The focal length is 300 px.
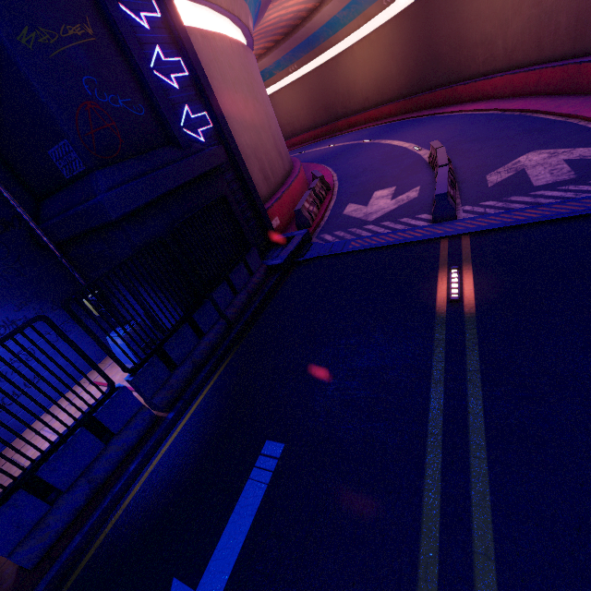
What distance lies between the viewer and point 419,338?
5.36m

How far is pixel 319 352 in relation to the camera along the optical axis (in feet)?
19.9

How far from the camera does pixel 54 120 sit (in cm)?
599

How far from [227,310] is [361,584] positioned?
19.7 ft

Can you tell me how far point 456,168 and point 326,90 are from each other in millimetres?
33027

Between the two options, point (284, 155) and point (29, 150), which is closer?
point (29, 150)

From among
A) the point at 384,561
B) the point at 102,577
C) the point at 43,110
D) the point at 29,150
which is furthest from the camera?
the point at 29,150

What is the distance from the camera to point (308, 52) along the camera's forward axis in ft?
116

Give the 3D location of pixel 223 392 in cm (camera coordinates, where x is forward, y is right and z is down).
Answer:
(612, -148, 202)

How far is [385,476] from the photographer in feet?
12.2

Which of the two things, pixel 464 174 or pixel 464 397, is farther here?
pixel 464 174

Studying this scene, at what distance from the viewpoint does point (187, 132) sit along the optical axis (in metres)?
8.72

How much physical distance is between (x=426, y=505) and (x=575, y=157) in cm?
1092

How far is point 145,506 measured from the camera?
15.3 ft

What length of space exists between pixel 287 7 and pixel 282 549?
3773 cm

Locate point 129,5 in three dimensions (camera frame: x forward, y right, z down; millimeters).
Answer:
(7453, -4181, -7325)

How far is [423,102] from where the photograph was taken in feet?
87.0

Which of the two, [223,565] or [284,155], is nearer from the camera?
[223,565]

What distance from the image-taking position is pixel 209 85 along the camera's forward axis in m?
9.30

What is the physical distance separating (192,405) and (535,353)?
241 inches

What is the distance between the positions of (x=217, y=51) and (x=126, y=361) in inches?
466

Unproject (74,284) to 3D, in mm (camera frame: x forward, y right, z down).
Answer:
(8586, -6426, -309)

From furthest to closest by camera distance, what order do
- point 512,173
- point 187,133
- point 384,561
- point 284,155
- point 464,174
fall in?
1. point 284,155
2. point 464,174
3. point 512,173
4. point 187,133
5. point 384,561
